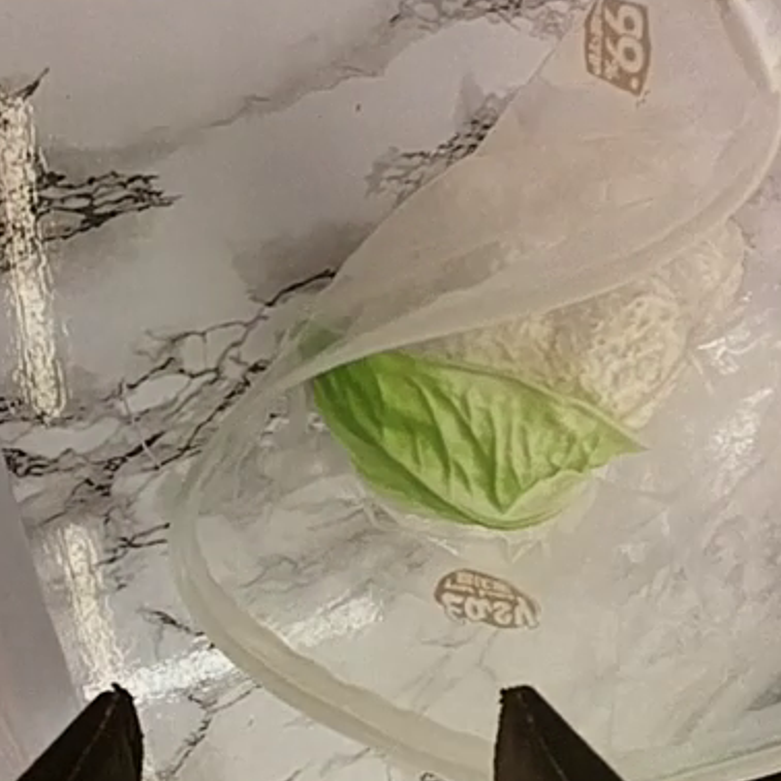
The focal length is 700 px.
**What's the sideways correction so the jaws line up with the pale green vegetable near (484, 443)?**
Right by 3.2 centimeters.

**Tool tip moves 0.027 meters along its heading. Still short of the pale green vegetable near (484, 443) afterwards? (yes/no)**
Yes.

